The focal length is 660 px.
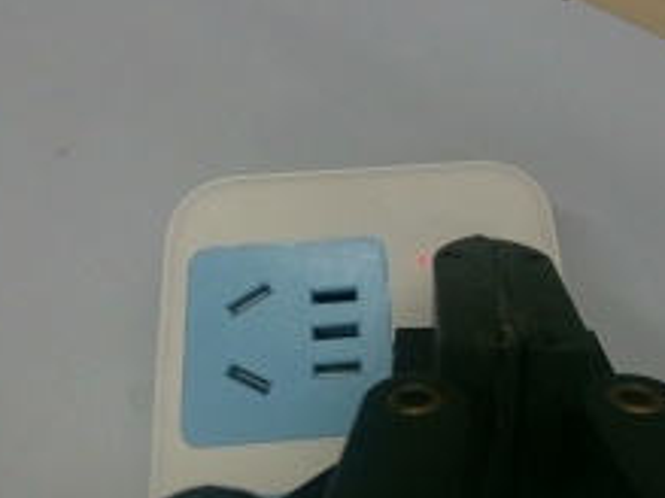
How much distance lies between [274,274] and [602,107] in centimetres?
9.6

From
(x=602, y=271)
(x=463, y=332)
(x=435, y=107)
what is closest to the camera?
(x=463, y=332)

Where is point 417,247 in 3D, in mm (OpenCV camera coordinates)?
(15, 0, 115)

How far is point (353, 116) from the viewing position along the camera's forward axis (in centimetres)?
16.4

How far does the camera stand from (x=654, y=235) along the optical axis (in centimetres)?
14.2

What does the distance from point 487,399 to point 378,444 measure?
0.057 feet

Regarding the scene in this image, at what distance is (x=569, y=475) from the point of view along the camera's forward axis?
0.07m

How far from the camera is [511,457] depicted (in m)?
0.07

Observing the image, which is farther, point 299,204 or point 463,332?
point 299,204

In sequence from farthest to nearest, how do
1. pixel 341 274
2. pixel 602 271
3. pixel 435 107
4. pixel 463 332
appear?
pixel 435 107 > pixel 602 271 > pixel 341 274 > pixel 463 332

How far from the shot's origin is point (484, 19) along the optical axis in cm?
17.3

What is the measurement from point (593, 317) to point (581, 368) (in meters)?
0.07

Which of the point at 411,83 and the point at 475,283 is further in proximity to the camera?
the point at 411,83

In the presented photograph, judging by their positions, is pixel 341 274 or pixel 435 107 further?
pixel 435 107

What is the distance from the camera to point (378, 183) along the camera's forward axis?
121mm

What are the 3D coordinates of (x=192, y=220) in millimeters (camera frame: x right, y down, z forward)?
(-24, -5, 122)

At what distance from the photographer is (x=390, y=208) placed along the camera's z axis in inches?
4.67

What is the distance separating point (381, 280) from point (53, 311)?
7.8 cm

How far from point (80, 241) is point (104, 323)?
0.02 meters

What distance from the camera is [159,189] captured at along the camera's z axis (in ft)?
0.53

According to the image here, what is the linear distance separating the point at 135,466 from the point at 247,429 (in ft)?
0.14

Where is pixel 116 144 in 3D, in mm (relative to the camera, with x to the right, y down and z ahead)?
(-51, -25, 167)

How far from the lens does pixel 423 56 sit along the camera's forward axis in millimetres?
170
